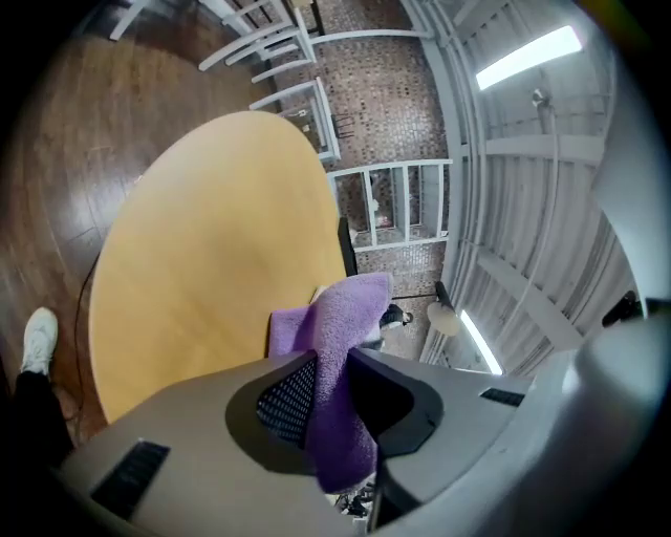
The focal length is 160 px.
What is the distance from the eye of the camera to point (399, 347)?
12.796 ft

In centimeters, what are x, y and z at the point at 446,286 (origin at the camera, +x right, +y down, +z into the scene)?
(223.3, 41.8, 280.7)

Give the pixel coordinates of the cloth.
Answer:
(337,345)

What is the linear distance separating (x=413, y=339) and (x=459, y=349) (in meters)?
1.18

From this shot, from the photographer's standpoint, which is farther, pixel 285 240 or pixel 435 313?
pixel 435 313

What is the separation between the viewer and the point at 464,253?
2.15 m

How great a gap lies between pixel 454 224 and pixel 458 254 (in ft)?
1.92

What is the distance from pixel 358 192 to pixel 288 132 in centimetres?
218.0

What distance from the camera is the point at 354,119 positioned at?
1685mm

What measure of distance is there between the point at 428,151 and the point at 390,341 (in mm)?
4120

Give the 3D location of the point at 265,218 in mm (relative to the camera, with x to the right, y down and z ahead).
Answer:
(-68, -47, 146)

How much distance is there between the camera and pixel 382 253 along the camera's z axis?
8.643 feet

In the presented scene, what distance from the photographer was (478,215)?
1667 millimetres

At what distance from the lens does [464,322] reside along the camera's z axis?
1.98 m

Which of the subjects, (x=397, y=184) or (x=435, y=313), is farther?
(x=397, y=184)

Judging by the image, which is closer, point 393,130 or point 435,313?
point 435,313

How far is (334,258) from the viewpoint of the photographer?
0.48m

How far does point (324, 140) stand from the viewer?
128.8 centimetres
